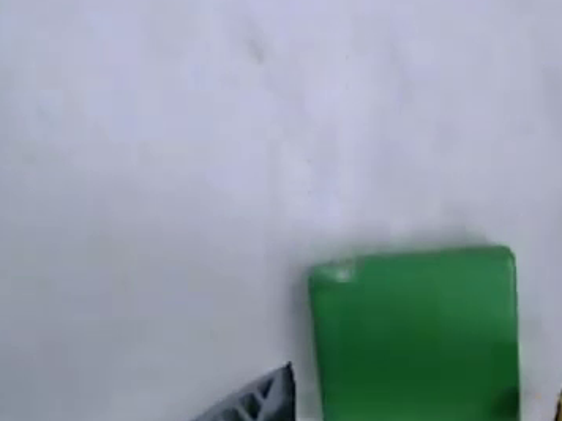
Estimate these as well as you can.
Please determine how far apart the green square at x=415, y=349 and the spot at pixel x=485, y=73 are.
1.9 in
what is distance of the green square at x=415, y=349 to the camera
4.8 in
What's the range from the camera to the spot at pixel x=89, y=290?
5.3 in
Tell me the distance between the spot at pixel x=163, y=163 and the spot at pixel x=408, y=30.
1.9 in
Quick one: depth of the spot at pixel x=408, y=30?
4.7 in
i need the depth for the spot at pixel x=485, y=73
4.7 in
